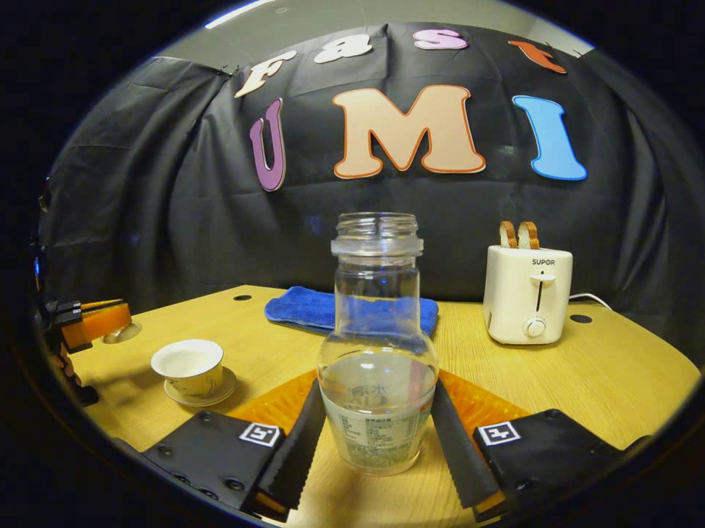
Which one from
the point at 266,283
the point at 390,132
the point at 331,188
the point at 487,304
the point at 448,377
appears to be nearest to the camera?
the point at 448,377

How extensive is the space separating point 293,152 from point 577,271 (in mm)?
870

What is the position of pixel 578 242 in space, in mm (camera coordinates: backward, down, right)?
(-358, -66, 528)

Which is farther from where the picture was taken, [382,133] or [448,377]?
[382,133]

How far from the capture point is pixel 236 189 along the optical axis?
0.76 metres

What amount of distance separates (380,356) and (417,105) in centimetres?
63.8

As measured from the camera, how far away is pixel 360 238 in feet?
0.30

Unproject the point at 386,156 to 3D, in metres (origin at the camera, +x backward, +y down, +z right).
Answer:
(-0.507, -0.295, 0.075)

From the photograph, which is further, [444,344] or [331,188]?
[331,188]

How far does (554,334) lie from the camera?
0.768ft

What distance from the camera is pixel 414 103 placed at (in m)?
0.45

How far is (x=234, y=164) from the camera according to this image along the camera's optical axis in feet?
2.46

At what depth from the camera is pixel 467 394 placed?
9.3cm

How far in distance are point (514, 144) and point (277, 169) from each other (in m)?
0.64

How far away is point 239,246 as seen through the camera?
2.611ft

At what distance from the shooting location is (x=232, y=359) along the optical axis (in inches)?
11.28

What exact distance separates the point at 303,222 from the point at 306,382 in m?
0.59
